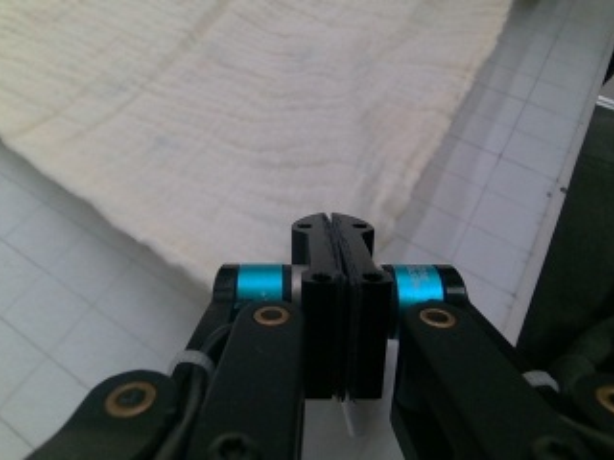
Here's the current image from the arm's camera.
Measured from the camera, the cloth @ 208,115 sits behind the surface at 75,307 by 49 mm.
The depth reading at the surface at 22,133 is 176 mm.
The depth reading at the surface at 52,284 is 140 mm.
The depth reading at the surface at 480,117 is 191 mm.
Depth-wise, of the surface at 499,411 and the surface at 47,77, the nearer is the surface at 499,411.
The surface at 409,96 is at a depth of 195 mm.
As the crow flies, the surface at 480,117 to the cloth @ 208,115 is 123 mm.
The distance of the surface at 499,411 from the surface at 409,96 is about 167 mm.
